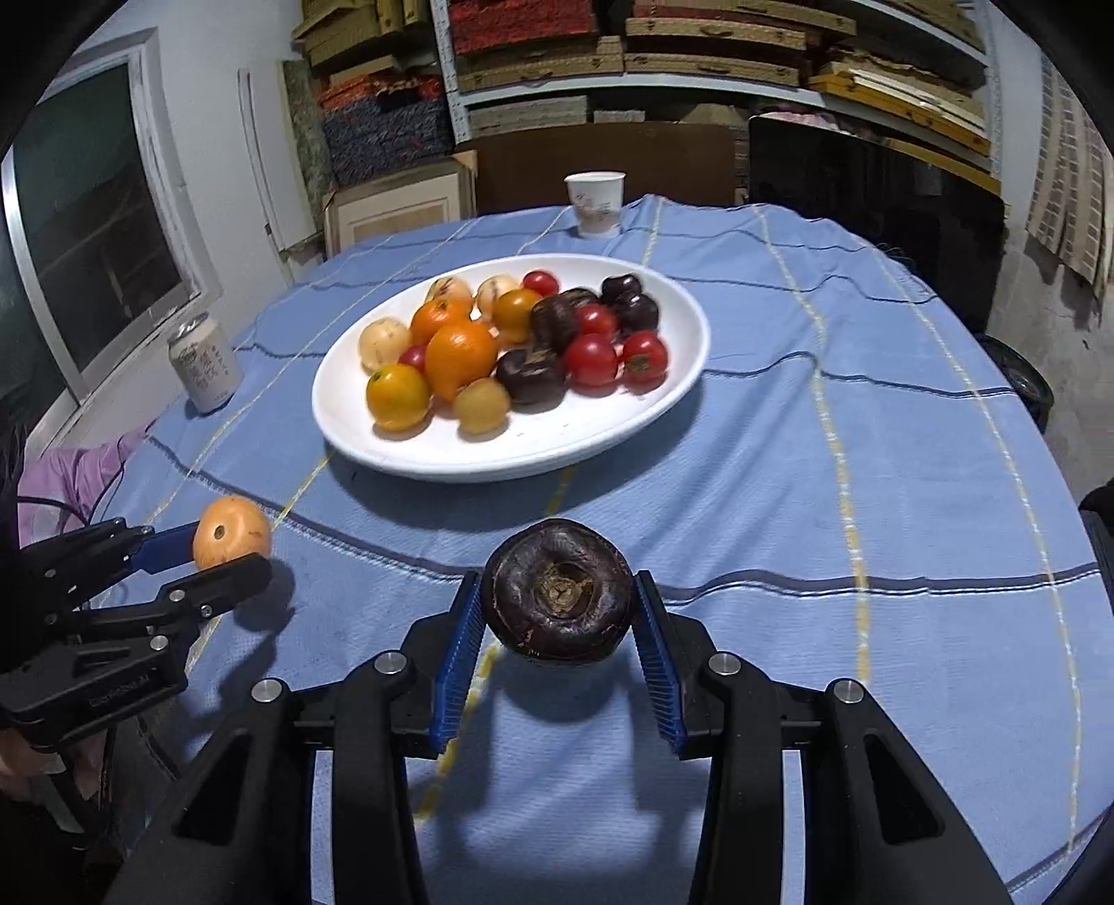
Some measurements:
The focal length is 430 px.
<question>Which fits the blank to make this false, closer to or farther from: 'the red tomato near column 590, row 359 is ___ the camera than the paper cup'?
Options: farther from | closer to</question>
<answer>farther from</answer>
<question>At the same distance, could all of the red tomato near column 590, row 359 be captured in a frame sized to just contain the paper cup?
Options: no | yes</question>
<answer>yes</answer>
<question>Would the dark purple fruit near column 555, row 589 need a longer hook than the red tomato near column 590, row 359 to pull it in to the camera?
Options: no | yes</question>
<answer>no</answer>
<question>Suppose the paper cup and the dark purple fruit near column 555, row 589 were aligned directly in front of the lens, one behind the other. Which would hide the other, the paper cup or the dark purple fruit near column 555, row 589?
Options: the paper cup | the dark purple fruit</question>
<answer>the dark purple fruit</answer>
<question>After setting the jaws for the red tomato near column 590, row 359 and then reaching for the paper cup, is the jaw gap too wide or too narrow?
Options: too narrow | too wide</question>
<answer>too narrow</answer>
